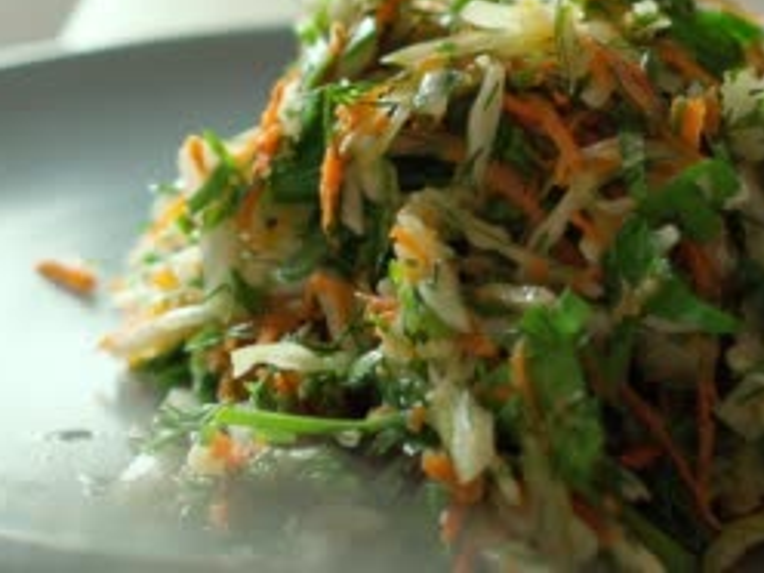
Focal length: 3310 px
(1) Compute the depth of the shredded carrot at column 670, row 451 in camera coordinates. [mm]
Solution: 461
